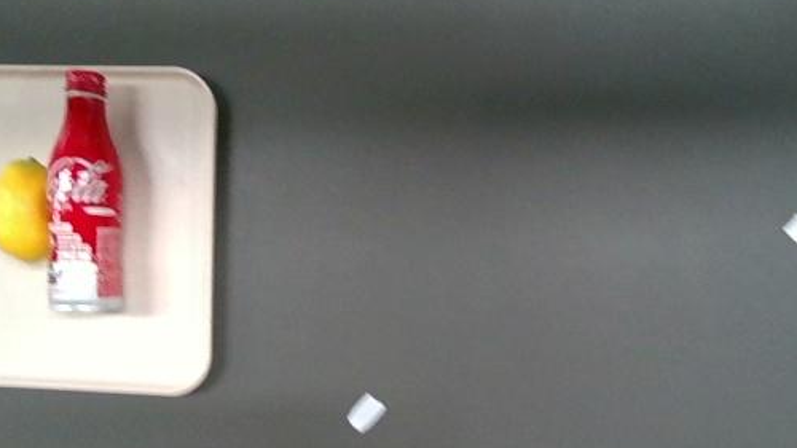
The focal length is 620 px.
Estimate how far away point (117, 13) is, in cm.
50.7
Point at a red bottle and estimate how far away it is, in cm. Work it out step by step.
Pixel: (86, 180)
Opposite edges: (86, 70), (86, 311)
Apparent size = 311 - 70 = 241 px
Real size ≈ 18.5 cm
Distance from the camera = focal length · real size / apparent size = 620 · 18.5 / 241 = 47.6 cm
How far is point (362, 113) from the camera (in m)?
0.499
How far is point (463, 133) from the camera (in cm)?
49.5
